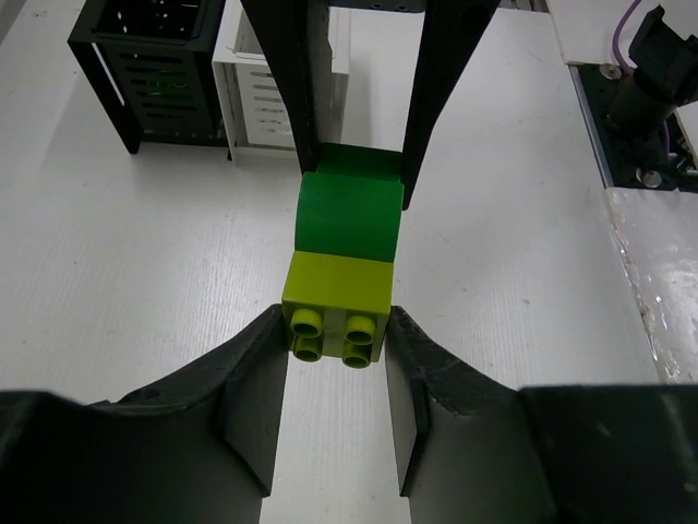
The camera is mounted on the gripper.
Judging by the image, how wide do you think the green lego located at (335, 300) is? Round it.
Around 0.03 m across.
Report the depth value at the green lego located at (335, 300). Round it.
It's roughly 0.12 m from the lens.
